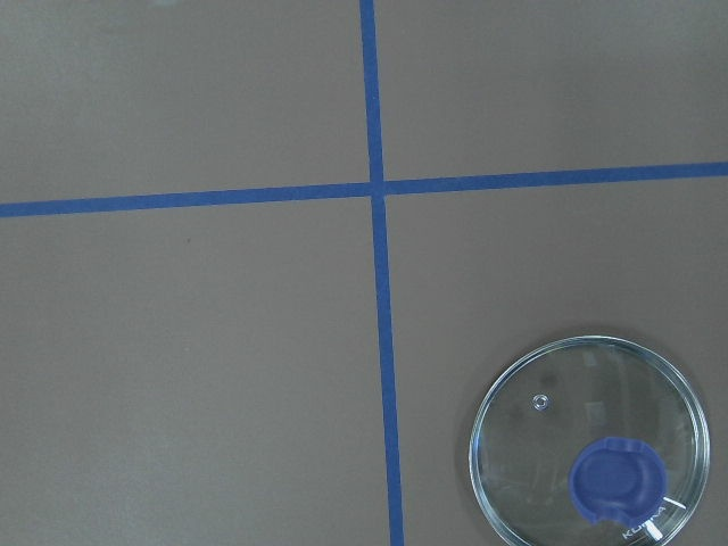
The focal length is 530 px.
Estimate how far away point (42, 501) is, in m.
0.40
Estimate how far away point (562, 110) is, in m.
0.38
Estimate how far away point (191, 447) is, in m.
0.39
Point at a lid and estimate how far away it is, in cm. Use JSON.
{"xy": [589, 449], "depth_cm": 33.6}
